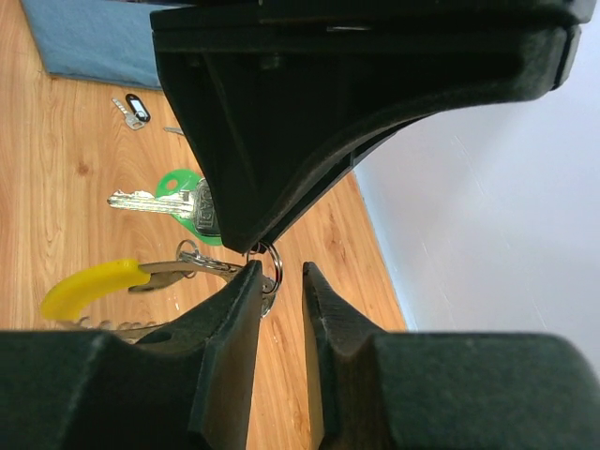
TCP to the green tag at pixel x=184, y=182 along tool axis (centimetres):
2.7
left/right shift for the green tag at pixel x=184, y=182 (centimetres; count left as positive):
+4.0
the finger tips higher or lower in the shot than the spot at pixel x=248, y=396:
higher
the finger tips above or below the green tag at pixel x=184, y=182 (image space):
below
